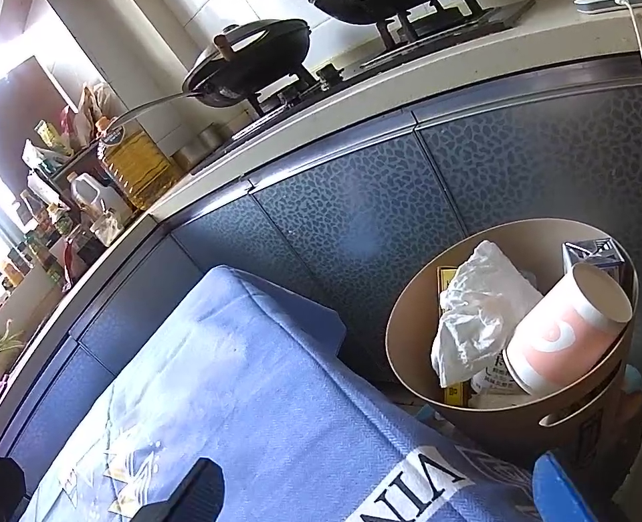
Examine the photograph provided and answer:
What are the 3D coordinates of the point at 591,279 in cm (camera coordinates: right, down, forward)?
(17.6, 0.5, 22.8)

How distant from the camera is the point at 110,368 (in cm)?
89.1

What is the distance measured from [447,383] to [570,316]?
0.11m

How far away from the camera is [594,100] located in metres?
0.37

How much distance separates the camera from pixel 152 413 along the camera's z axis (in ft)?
1.30

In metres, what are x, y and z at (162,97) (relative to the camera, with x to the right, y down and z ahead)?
(-0.577, -0.608, 1.325)

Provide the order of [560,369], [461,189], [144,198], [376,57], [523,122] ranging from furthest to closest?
1. [144,198]
2. [376,57]
3. [461,189]
4. [523,122]
5. [560,369]

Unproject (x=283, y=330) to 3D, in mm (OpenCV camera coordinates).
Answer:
(-34, 61, 362)

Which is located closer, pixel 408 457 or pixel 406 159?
pixel 408 457

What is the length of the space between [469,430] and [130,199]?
4.096 ft

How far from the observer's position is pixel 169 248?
3.476ft

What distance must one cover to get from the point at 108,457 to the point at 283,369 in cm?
26.4

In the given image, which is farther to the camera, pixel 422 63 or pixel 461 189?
pixel 461 189

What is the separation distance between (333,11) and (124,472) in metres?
0.75

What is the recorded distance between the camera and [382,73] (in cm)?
54.5

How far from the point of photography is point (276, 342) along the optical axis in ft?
1.14

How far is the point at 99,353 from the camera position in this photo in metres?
0.88

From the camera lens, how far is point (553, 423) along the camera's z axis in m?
0.23

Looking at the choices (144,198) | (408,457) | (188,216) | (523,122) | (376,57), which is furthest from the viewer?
(144,198)

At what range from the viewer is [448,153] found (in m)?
0.53

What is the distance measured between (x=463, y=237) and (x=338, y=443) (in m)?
0.46

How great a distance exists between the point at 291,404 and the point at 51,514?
0.45 meters

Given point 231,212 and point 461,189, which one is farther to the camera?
point 231,212
